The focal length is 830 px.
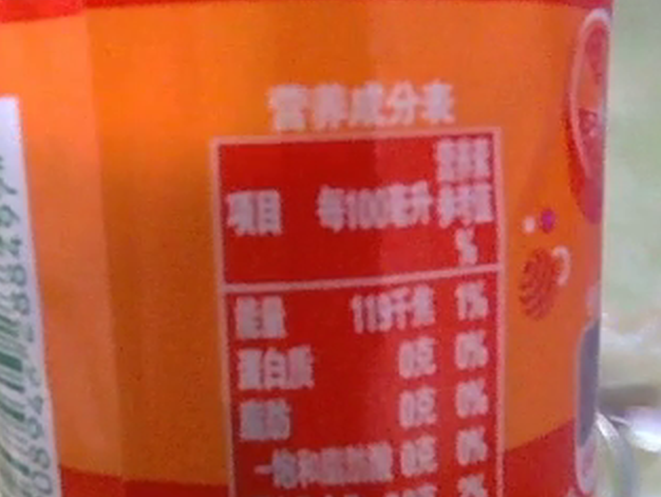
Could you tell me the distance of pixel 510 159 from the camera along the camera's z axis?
0.202ft

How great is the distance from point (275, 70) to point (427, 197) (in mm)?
14

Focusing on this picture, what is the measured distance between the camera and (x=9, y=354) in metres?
0.065

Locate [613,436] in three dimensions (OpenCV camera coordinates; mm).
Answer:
(79, 53, 235)

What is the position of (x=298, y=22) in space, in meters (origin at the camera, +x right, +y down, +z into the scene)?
(-0.002, -0.015, 0.055)

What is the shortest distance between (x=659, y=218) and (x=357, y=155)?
20.4 cm

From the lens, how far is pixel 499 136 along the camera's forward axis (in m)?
0.061

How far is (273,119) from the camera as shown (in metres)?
0.055

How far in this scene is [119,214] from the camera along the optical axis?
5.7 centimetres

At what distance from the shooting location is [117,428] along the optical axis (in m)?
0.060

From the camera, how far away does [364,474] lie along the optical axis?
5.9cm

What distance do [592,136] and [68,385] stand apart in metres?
0.046

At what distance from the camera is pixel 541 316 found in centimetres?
6.5

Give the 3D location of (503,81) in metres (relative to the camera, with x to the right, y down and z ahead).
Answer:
(0.013, -0.012, 0.061)

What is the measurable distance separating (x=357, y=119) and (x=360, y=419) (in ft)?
0.069

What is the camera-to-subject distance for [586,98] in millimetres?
67
